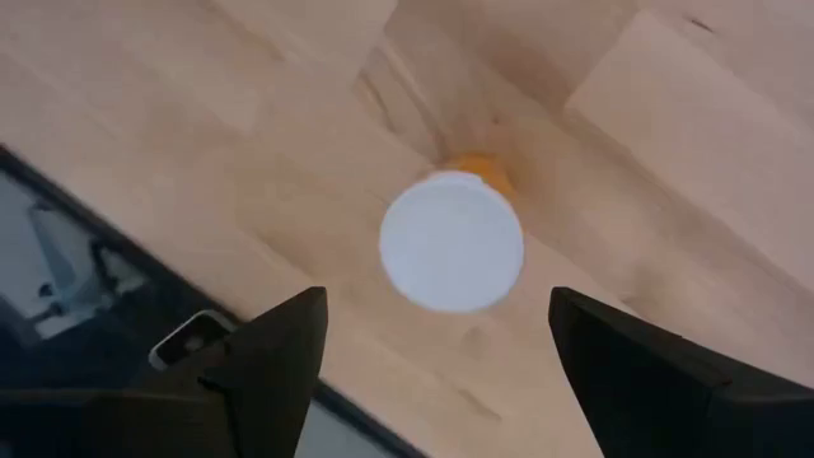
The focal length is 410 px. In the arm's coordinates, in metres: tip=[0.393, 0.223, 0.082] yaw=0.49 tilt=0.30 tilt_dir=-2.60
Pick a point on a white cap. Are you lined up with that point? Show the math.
White cap: pixel (453, 242)
Going straight down, the gripper lands at: (457, 269)
Offset right in the image: about -0.001 m
Offset up in the image: about 0.009 m
Image right, in the arm's axes = (cos(yaw), sin(yaw)) = (cos(0.49), sin(0.49)) = (0.882, 0.471)
Image up, in the arm's axes = (-sin(yaw), cos(yaw)) = (-0.471, 0.882)
Move = offset right * image right + offset up * image up = -0.001 * (0.882, 0.471) + 0.009 * (-0.471, 0.882) = (-0.005, 0.007) m
Goal = tip + move = (0.393, 0.223) + (-0.005, 0.007) = (0.388, 0.230) m
Length of the move = sqrt((-0.005)^2 + 0.007^2) = 0.009 m
Lined up (within 0.02 m)? 0.009 < 0.02, so yes
